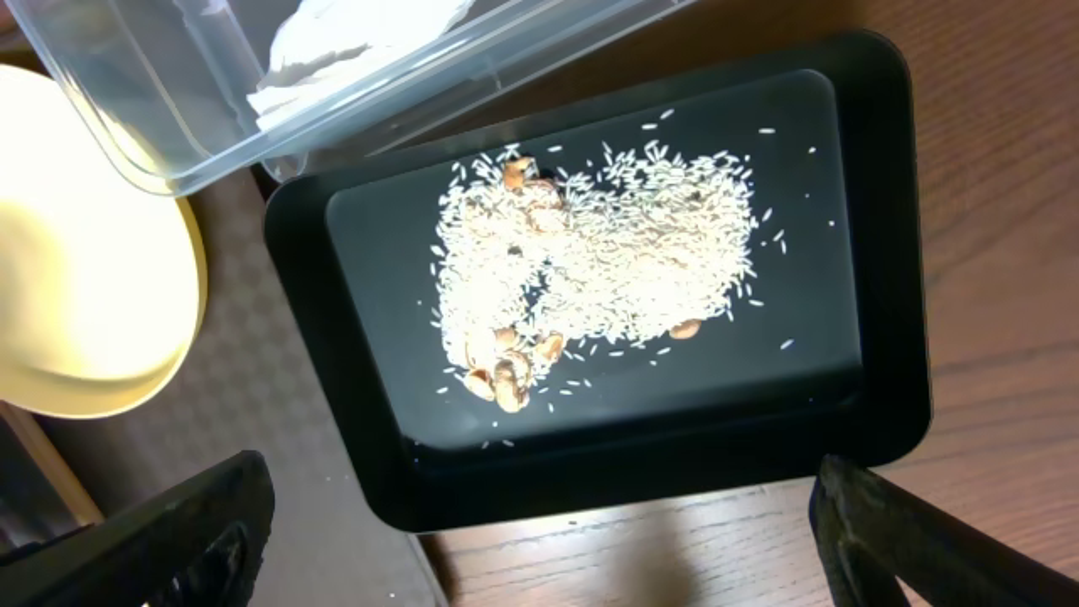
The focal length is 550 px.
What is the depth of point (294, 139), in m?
0.175
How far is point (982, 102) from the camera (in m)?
0.236
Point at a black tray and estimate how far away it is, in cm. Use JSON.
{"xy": [725, 418], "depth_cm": 29.1}
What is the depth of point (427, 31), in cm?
23.3
